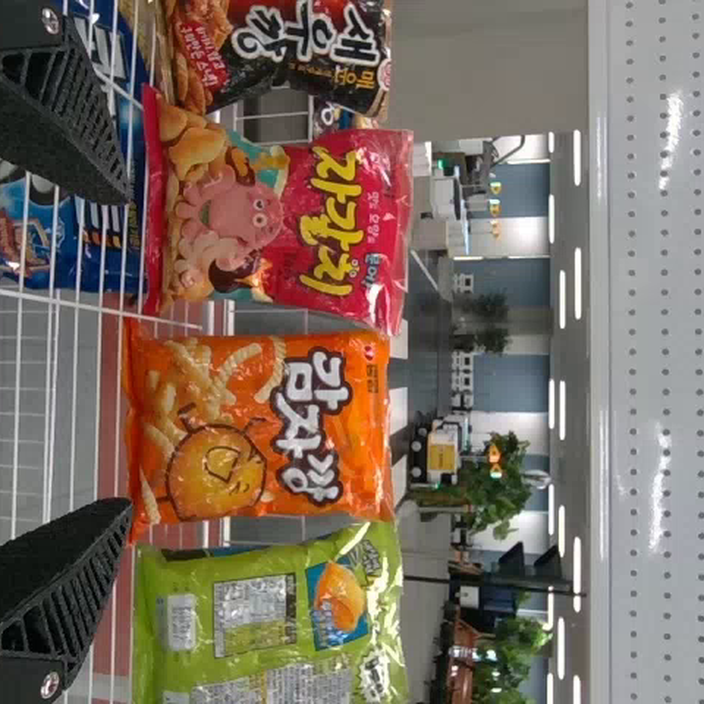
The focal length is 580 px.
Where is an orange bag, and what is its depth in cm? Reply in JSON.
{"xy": [260, 427], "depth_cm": 43.8}
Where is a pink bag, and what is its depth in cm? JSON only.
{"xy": [282, 228], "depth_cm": 44.5}
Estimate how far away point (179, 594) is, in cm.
43.4
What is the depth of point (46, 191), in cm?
45.5
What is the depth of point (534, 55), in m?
1.694
